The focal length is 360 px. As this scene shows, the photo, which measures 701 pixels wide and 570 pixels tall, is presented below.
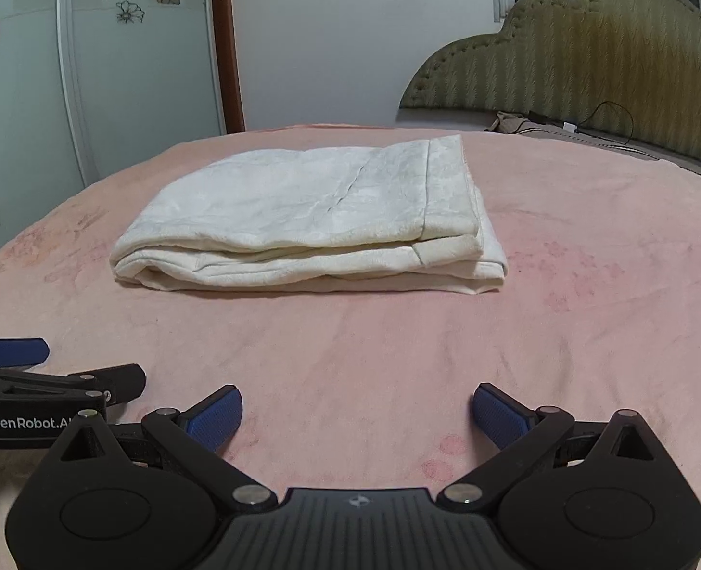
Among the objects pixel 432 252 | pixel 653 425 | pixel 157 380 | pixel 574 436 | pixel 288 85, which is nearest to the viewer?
pixel 574 436

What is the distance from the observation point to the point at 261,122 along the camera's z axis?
5.214 ft

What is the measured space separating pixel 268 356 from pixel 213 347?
0.109 ft

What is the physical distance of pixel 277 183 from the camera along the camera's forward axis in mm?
301

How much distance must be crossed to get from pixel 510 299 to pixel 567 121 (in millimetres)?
1435

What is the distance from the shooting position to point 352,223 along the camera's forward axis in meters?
0.224

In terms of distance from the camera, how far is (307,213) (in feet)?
0.805

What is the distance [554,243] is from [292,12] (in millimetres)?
1620

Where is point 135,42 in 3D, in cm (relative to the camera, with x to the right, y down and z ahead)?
(-77.4, -88.6, 89.5)

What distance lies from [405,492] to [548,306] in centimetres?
17.0

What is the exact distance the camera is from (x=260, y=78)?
1461mm

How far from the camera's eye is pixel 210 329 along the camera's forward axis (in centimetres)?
19.1

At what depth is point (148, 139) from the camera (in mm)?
1090

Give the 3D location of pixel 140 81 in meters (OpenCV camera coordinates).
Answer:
(-0.761, -0.749, 0.980)

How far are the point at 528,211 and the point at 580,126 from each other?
4.257 ft

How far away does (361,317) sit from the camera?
0.626 ft

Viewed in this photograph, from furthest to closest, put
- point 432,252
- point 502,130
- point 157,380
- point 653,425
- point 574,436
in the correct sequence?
1. point 502,130
2. point 432,252
3. point 157,380
4. point 653,425
5. point 574,436

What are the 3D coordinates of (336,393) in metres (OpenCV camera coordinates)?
(-0.006, 0.047, 0.150)

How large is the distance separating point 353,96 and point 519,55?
2.409ft

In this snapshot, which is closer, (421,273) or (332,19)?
(421,273)

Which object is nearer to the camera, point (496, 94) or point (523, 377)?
point (523, 377)

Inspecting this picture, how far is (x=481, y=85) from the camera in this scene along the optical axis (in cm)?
121.6

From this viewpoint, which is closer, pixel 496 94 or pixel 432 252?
pixel 432 252
